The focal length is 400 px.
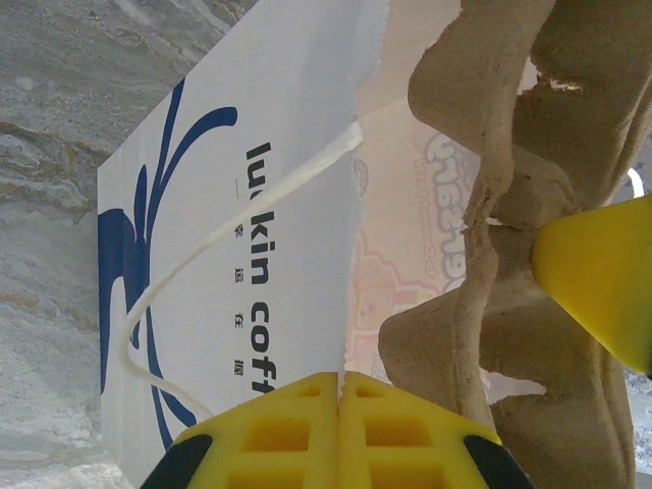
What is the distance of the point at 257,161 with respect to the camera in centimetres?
13.8

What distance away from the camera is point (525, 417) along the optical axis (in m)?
0.146

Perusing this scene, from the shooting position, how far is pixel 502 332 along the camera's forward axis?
150 mm

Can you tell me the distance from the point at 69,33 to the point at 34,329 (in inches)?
9.66

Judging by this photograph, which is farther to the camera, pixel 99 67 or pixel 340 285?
pixel 99 67

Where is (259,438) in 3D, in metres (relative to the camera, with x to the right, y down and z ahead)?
(-0.013, 0.035, 0.071)

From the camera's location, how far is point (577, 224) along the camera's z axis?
3.66 inches

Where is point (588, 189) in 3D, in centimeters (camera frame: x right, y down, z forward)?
(9.1, -2.0, 14.0)

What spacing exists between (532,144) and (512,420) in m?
0.105

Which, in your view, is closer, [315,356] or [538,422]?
[315,356]

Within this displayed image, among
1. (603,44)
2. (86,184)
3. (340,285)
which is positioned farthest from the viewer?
(86,184)

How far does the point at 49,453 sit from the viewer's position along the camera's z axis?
11.80 inches

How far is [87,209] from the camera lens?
1.075 ft

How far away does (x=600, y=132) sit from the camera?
13.8cm

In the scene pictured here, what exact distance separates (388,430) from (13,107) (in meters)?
0.379

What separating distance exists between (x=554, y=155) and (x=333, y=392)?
0.409ft

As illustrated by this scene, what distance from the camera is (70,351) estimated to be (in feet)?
1.024

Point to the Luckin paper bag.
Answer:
(203,230)
